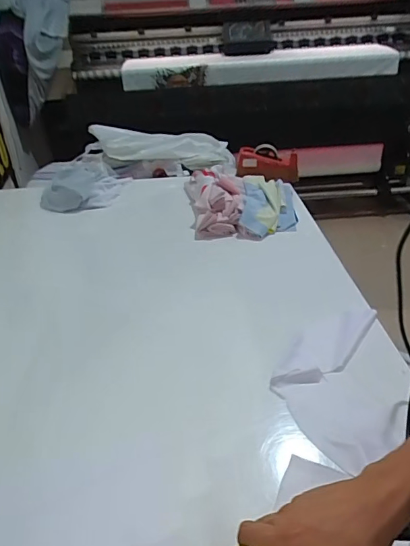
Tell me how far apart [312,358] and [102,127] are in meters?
1.276

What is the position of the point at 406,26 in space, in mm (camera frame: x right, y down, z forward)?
(1021, -1250, 2185)

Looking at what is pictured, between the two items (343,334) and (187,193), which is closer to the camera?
(343,334)

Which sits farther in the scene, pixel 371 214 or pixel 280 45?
pixel 371 214

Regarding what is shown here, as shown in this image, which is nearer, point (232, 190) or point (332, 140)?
point (232, 190)

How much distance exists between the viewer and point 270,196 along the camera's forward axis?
1239 mm

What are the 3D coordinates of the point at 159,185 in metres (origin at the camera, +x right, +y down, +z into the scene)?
(-0.151, -0.292, 1.431)

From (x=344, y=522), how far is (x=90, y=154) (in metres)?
1.461

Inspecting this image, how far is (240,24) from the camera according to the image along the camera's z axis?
7.777 feet

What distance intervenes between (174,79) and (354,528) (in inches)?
103.72

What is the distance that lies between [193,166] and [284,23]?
1252 millimetres

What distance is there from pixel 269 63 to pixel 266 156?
3.745ft

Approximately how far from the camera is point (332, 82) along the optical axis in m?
2.229

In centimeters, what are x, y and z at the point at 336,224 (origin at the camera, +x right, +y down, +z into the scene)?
(78.9, -29.3, 257.9)

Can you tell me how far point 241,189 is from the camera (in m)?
1.221

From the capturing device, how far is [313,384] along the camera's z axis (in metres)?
0.675

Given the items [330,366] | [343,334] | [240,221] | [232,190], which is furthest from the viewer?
[232,190]

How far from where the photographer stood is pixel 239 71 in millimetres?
2388

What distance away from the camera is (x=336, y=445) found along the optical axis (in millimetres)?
589

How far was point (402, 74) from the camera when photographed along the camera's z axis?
2175 millimetres

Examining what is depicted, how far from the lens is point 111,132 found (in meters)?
1.629

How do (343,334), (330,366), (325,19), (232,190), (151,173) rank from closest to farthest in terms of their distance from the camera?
1. (330,366)
2. (343,334)
3. (232,190)
4. (151,173)
5. (325,19)

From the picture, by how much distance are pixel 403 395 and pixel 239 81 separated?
7.345 ft
